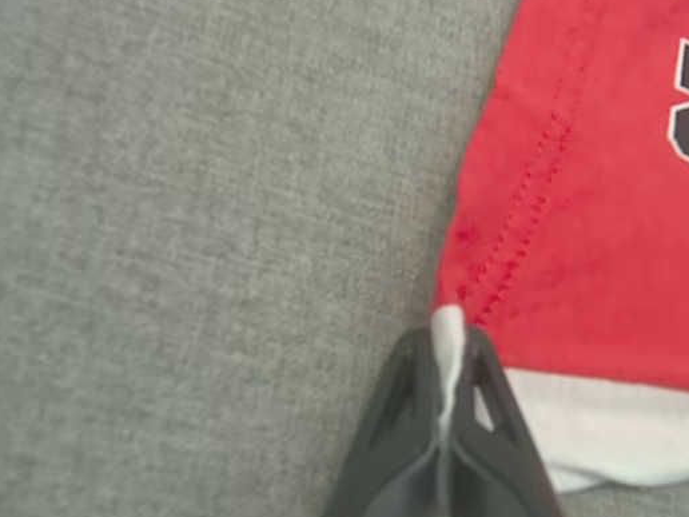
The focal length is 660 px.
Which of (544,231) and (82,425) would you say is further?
(544,231)

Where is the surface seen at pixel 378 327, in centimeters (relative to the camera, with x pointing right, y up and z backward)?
(0.5, -1.1, -9.9)

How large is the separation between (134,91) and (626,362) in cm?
9.4

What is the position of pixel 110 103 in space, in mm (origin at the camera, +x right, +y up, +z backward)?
(-35, 23, -105)

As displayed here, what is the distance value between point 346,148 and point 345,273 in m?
0.023

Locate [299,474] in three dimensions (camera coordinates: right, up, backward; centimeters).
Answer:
(-0.6, -3.0, -8.8)

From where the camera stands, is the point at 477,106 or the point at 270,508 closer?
the point at 270,508

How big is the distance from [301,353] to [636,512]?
0.059 metres

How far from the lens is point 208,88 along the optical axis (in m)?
0.111

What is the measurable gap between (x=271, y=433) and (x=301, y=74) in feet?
0.202

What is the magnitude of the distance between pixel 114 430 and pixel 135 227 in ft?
0.095

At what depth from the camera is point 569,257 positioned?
117 millimetres

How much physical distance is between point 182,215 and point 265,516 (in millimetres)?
45

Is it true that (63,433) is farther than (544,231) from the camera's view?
No

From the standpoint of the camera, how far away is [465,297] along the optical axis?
106 mm

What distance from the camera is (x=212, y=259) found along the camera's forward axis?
0.322 feet

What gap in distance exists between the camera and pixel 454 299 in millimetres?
102

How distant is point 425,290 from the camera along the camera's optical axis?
0.103 meters

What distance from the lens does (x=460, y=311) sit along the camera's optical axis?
96 millimetres

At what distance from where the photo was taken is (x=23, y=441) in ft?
0.273

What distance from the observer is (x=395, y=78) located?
0.120 metres
